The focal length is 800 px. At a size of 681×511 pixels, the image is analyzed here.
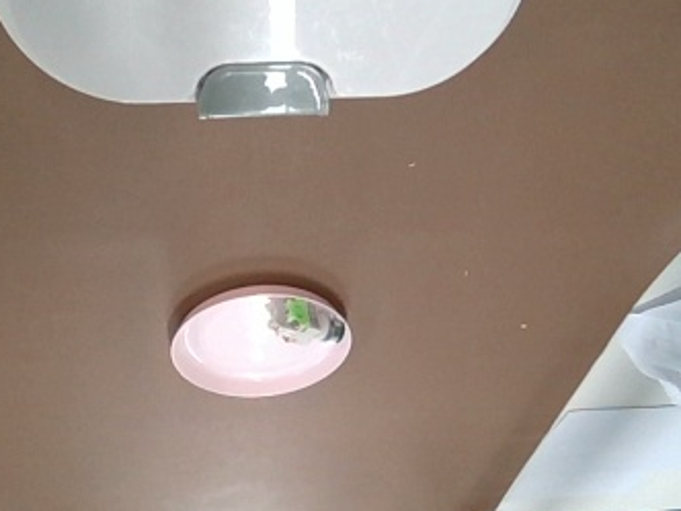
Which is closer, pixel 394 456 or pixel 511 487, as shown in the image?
pixel 394 456

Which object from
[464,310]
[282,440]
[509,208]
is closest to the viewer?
[509,208]

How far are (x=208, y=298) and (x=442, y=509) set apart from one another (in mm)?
687

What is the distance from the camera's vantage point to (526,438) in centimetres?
109.2

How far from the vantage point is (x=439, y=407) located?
99.1 centimetres

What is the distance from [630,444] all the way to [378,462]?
1.238 ft

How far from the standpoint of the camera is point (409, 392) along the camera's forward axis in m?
0.95

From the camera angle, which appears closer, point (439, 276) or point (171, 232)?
point (171, 232)

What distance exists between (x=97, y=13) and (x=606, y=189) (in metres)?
0.50

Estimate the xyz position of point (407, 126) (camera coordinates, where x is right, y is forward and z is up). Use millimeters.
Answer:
(50, 626, 98)

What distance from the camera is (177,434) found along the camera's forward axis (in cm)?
95.6

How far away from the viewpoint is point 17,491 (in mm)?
1024

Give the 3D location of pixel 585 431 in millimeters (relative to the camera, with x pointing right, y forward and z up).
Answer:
(341, 1122, -248)

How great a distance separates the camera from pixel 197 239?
69.2 centimetres

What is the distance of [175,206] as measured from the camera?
25.84 inches

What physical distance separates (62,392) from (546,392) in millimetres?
582

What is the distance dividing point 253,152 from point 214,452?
0.52 metres

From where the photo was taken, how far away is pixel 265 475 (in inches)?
42.65

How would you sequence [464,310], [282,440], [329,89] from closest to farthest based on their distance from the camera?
[329,89] → [464,310] → [282,440]

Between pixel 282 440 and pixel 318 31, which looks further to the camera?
pixel 282 440

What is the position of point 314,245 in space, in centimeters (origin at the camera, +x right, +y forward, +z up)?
(-2.4, 71.9, 0.8)

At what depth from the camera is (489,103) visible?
2.040 ft

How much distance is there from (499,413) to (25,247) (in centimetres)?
63.2
